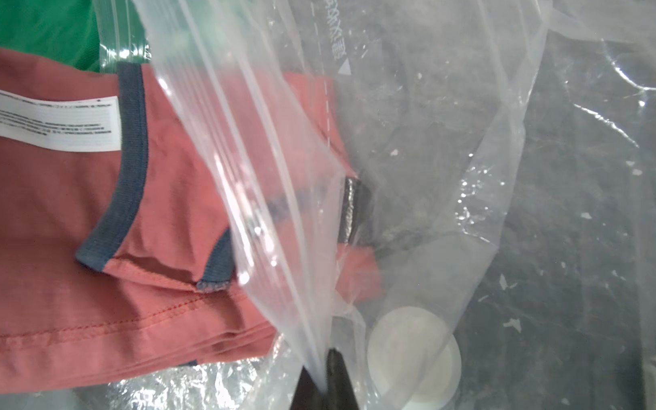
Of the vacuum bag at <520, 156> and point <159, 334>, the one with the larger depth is the vacuum bag at <520, 156>.
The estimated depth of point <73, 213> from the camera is 14.6 centimeters.
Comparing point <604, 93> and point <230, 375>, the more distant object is point <604, 93>.
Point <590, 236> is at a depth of 18.4 centimeters.
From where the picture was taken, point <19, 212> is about 13.7 centimeters away.
